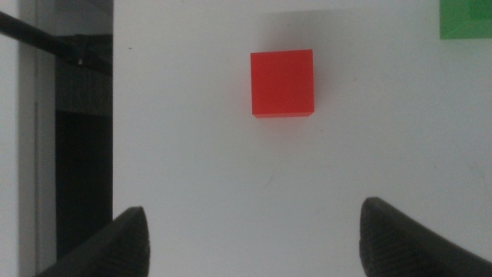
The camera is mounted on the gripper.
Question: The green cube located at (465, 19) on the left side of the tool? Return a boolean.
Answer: False

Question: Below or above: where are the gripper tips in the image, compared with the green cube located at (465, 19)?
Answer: In the image, the gripper tips are below the green cube located at (465, 19).

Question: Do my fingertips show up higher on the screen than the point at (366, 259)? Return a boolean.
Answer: True.

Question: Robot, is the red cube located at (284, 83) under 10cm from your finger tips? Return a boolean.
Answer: False

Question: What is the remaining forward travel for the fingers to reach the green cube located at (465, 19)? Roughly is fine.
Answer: It's 19cm.

